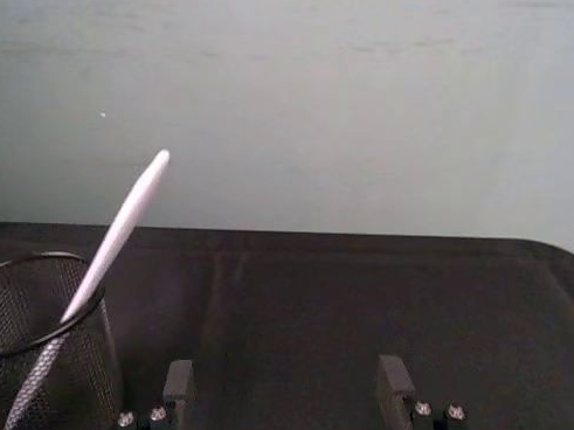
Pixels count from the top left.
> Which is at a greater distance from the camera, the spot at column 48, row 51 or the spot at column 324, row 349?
The spot at column 48, row 51.
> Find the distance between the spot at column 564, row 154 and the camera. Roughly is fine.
754mm.
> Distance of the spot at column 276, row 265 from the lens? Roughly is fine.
434mm.
